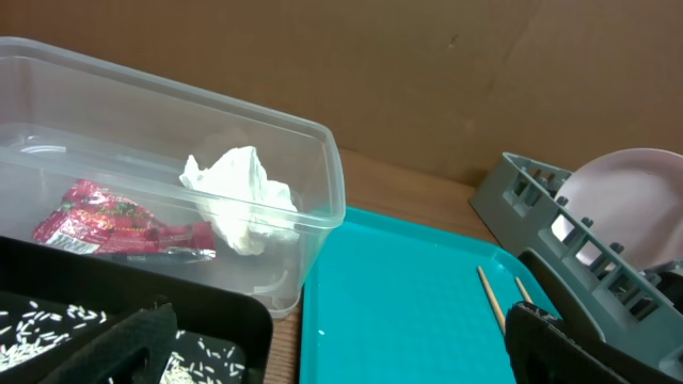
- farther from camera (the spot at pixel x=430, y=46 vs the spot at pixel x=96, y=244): The spot at pixel x=430, y=46
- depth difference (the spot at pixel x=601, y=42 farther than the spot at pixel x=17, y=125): 0.22 metres
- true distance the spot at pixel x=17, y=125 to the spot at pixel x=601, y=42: 0.79 metres
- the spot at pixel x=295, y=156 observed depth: 0.40 metres
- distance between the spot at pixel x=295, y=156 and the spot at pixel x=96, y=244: 0.21 metres
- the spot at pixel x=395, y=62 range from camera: 0.55 metres
